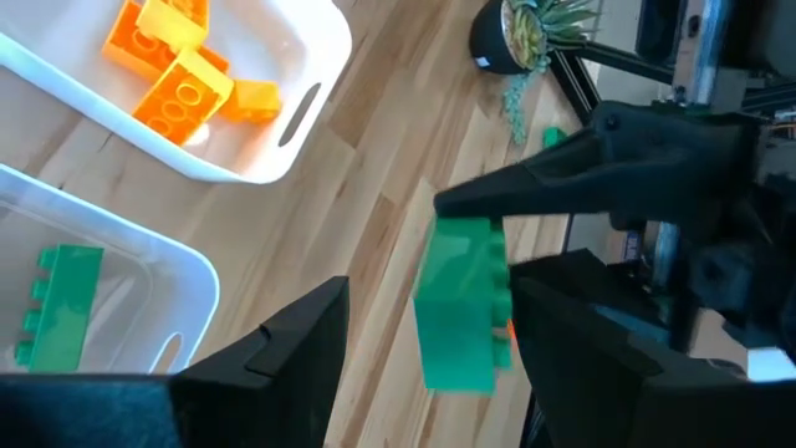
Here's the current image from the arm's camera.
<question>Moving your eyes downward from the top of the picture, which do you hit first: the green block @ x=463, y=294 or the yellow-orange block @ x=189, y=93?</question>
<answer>the yellow-orange block</answer>
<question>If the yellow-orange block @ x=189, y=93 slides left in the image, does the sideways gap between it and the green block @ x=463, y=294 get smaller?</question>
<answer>no</answer>
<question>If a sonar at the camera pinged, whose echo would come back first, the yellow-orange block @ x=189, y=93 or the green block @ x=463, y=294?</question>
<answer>the green block</answer>
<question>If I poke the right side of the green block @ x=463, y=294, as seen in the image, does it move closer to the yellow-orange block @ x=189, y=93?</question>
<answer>yes</answer>
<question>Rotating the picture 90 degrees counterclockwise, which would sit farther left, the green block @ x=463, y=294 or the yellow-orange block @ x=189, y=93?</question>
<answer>the yellow-orange block</answer>
